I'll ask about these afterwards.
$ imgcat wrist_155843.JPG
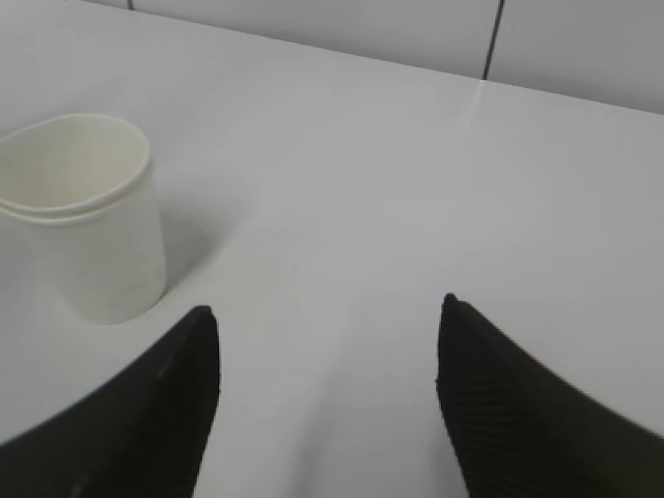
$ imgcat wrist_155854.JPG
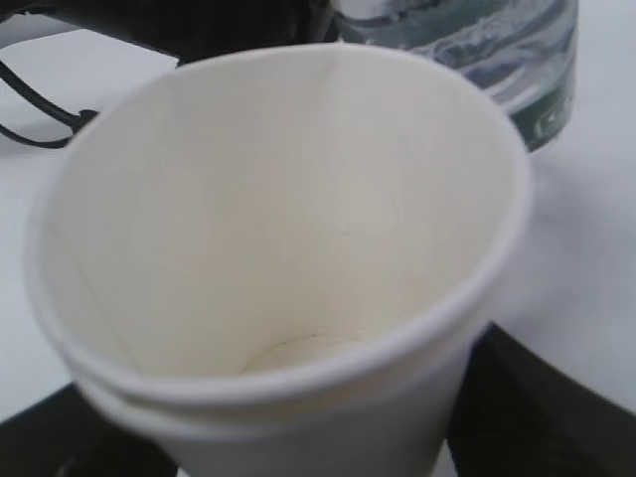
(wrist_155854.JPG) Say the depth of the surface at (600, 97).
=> 12.5 inches.
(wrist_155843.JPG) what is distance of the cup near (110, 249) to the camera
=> 8.9 inches.
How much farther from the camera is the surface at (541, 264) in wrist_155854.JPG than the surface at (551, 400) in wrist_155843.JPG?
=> 5.2 inches.
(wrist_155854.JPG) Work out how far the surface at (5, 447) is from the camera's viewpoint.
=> 2.4 inches.
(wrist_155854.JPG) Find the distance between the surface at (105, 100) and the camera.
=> 16.4 inches.
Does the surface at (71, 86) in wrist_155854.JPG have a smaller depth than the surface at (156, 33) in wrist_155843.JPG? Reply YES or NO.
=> YES.
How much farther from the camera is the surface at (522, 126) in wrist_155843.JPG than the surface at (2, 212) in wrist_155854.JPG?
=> 4.8 inches.
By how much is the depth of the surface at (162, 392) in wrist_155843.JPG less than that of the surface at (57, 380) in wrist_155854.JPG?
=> 4.3 inches.
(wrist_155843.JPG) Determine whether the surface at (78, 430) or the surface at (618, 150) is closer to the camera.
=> The surface at (78, 430).
